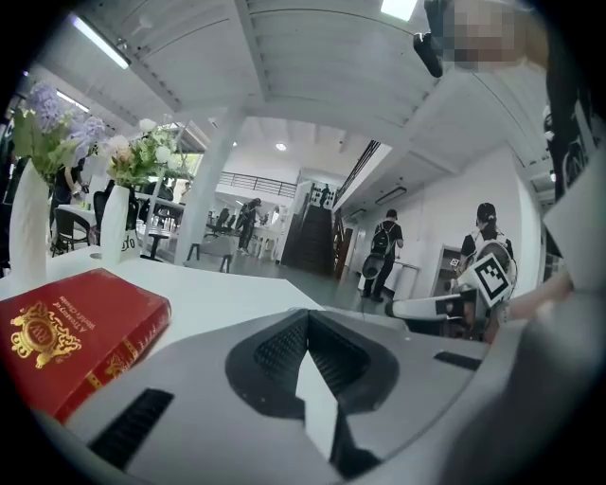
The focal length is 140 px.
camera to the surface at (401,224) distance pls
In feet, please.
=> The surface at (401,224) sits 10.2 feet from the camera.
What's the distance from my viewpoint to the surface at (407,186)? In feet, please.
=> The surface at (407,186) sits 9.3 feet from the camera.
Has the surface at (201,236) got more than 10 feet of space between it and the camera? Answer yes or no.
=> no
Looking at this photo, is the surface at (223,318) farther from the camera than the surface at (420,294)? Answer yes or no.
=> no
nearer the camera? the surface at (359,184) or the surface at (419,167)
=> Between the surface at (359,184) and the surface at (419,167), the one closer to the camera is the surface at (419,167).
